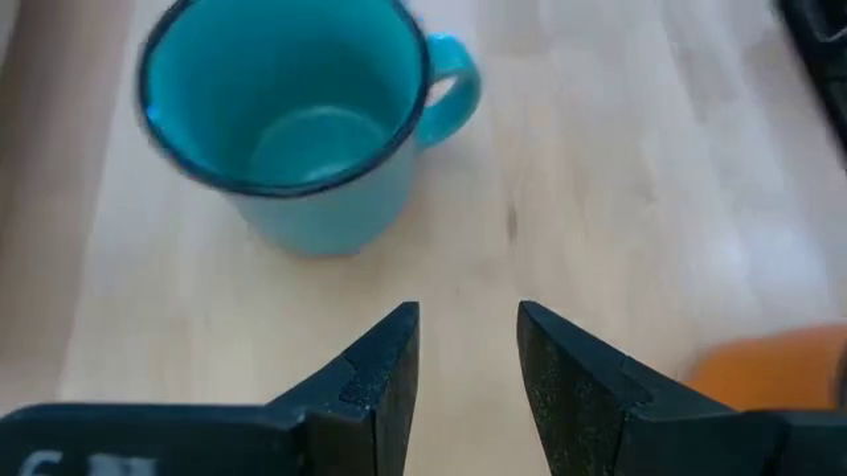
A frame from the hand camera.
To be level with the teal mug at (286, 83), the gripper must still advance 0.149 meters.
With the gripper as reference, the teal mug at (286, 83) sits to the left.
